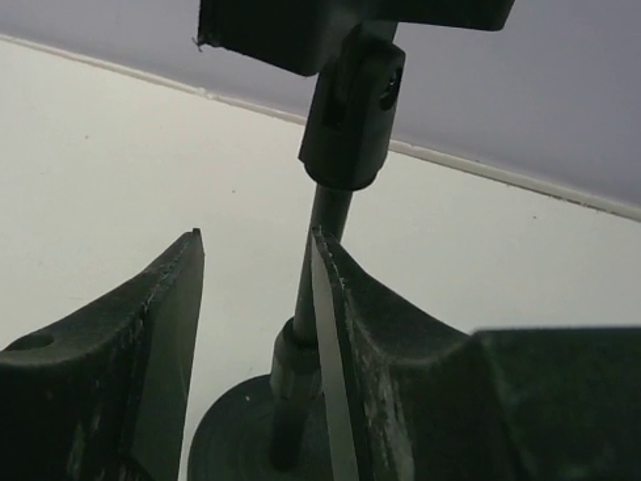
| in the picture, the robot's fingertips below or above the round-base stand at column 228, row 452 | above |
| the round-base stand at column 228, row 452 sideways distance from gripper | 2.2cm to the left |
